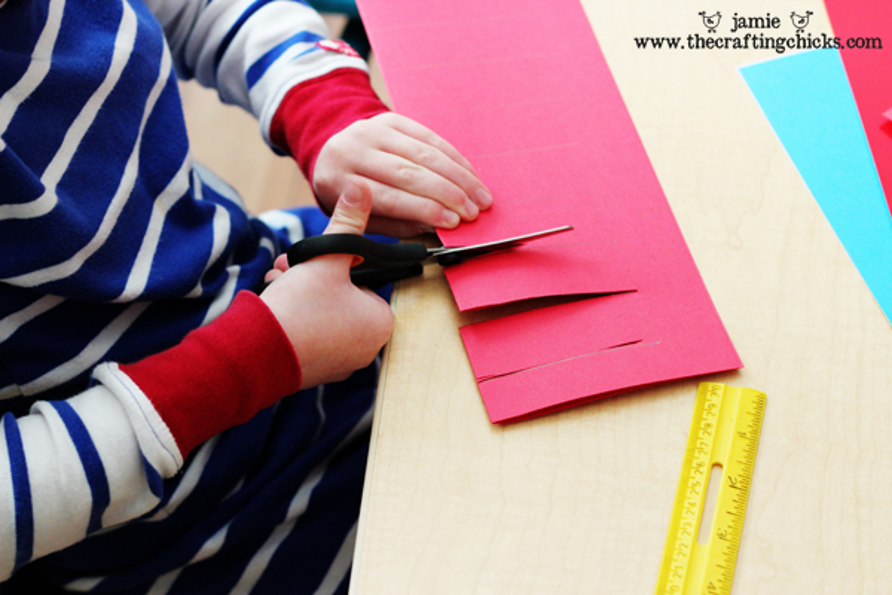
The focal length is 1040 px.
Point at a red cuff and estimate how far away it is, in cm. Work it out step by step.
Location: (220, 372)
Endpoints: (156, 409), (284, 335)
Size in pixels = sqrt((284 - 156)^2 + (409 - 335)^2) = 148 px
Actual size ≈ 6.6 cm
Depth = focal length * actual size / size in pixels = 1040 * 6.6 / 148 = 46.4 cm
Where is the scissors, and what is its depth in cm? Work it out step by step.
Location: (399, 255)
Endpoints: (289, 261), (571, 228)
Size in pixels = sqrt((571 - 289)^2 + (261 - 228)^2) = 284 px
Actual size ≈ 13.0 cm
Depth = focal length * actual size / size in pixels = 1040 * 13.0 / 284 = 47.6 cm
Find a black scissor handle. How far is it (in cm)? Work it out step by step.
Location: (357, 249)
Endpoints: (290, 247), (427, 255)
Size in pixels = sqrt((427 - 290)^2 + (255 - 247)^2) = 137 px
Actual size ≈ 6.2 cm
Depth = focal length * actual size / size in pixels = 1040 * 6.2 / 137 = 47.1 cm
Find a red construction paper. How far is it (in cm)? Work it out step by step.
Location: (552, 335)
Endpoints: (469, 353), (640, 314)
Size in pixels = sqrt((640 - 469)^2 + (353 - 314)^2) = 175 px
Actual size ≈ 7.8 cm
Depth = focal length * actual size / size in pixels = 1040 * 7.8 / 175 = 46.4 cm
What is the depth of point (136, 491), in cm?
46.4
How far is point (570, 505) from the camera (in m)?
0.431
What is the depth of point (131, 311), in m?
0.528
